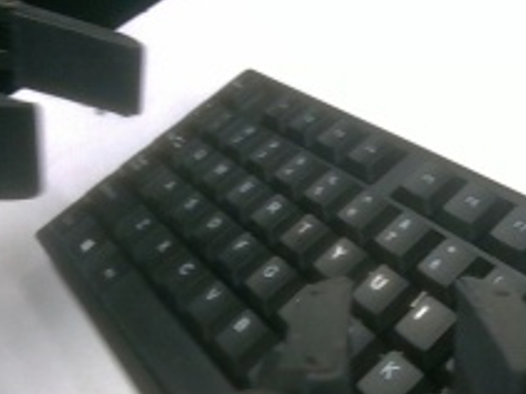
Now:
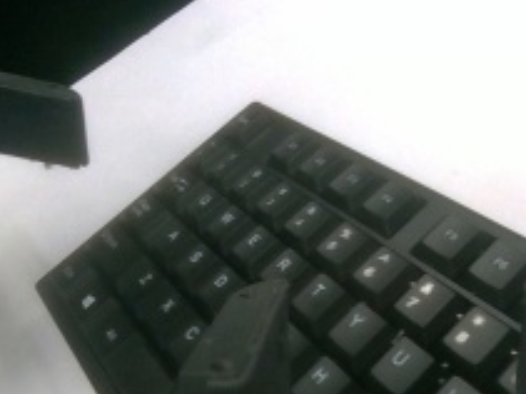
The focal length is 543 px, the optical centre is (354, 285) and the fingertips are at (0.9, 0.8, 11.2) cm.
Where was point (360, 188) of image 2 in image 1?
[345, 142]
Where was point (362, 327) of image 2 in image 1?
[345, 260]
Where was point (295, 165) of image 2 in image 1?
[285, 123]
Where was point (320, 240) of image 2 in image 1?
[307, 186]
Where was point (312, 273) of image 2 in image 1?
[300, 214]
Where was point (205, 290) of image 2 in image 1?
[199, 231]
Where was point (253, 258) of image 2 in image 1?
[245, 202]
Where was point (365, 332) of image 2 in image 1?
[348, 263]
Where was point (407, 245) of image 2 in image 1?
[388, 190]
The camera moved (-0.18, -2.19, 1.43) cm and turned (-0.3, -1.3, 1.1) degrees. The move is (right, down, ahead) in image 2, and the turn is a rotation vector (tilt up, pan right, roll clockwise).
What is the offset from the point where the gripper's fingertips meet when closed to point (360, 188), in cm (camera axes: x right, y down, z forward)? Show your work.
Same point in image 1: (345, 142)
Lens distortion: small
Without the rotation = (345, 142) rotated by (0.3, 1.3, -1.1) degrees = (355, 139)
Shift in y = 139 - 188 = -49 px
Pixels from centre = 139 - 285 = -146 px
Depth = (focal length · move down - pixels from centre · move ahead) / shift = (543 · (-2.19) - (-146) · 1.43) / (-49) = (-1189.17 - (-208.78)) / (-49) = -980.39 / (-49) = 20.0 cm
Right of the camera = (x - centre x) · depth / focal length = (360 - 354) · 20.0 / 543 = 0.2 cm
Down from the camera = (y - centre y) · depth / focal length = (188 - 285) · 20.0 / 543 = -3.6 cm
From the fingertips = (right, down, depth) - fingertips = (0.2, -3.6, 20.0) - (0.9, 0.8, 11.2) = (-0.7, -4.4, 8.8) cm
If I closed now, would that point be between the fingertips? no
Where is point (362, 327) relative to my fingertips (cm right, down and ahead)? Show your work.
Same point in image 1: (345, 260)
Lens distortion: small
Without the rotation = (345, 260) rotated by (0.3, 1.3, -1.1) degrees = (357, 257)
Shift in y = 257 - 327 = -70 px
Pixels from centre = 257 - 285 = -28 px
Depth = (focal length · move down - pixels from centre · move ahead) / shift = (543 · (-2.19) - (-28) · 1.43) / (-70) = (-1189.17 - (-40.04)) / (-70) = -1149.13 / (-70) = 16.4 cm
Right of the camera = (x - centre x) · depth / focal length = (362 - 354) · 16.4 / 543 = 0.2 cm
Down from the camera = (y - centre y) · depth / focal length = (327 - 285) · 16.4 / 543 = 1.3 cm
From the fingertips = (right, down, depth) - fingertips = (0.2, 1.3, 16.4) - (0.9, 0.8, 11.2) = (-0.7, 0.5, 5.2) cm
If I closed now, would that point be between the fingertips? no
